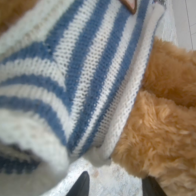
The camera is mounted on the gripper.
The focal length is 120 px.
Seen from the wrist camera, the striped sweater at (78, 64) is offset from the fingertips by 0.018m to the left.
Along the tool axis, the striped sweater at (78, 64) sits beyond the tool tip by 0.006m.
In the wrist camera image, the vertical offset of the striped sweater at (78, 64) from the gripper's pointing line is 0.077m up.
